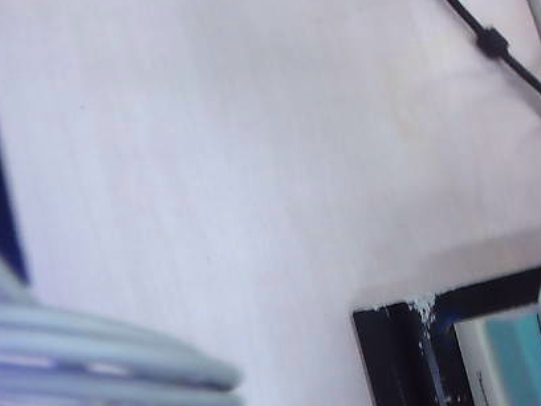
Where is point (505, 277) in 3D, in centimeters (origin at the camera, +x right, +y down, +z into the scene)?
(14.1, 4.5, 36.8)

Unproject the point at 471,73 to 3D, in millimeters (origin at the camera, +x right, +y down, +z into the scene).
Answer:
(150, -97, 463)

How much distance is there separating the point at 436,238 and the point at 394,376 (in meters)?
0.11

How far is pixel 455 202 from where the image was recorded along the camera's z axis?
0.43m

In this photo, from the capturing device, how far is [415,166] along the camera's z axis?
0.43 m

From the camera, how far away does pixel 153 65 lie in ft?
1.26

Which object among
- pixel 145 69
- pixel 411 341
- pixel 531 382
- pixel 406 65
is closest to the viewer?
pixel 531 382

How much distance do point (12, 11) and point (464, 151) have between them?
1.040 feet

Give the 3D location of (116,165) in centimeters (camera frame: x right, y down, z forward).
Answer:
(-9.3, -2.3, 36.1)

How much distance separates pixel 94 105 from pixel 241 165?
0.321ft

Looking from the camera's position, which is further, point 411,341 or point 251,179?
point 251,179

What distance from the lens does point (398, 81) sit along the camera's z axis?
44.1cm

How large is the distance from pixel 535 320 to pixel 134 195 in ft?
0.76

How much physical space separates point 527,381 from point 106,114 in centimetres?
27.7

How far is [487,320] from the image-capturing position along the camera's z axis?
331 millimetres

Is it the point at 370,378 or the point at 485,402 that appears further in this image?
the point at 370,378

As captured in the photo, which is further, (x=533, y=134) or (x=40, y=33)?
(x=533, y=134)

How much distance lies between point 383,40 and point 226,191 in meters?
0.17

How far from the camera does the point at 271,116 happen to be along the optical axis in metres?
0.40

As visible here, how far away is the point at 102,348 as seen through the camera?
0.251 ft

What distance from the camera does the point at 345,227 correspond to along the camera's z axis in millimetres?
399

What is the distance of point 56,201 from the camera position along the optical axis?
13.58 inches

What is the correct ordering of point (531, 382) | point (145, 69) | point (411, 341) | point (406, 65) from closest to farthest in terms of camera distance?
point (531, 382)
point (411, 341)
point (145, 69)
point (406, 65)
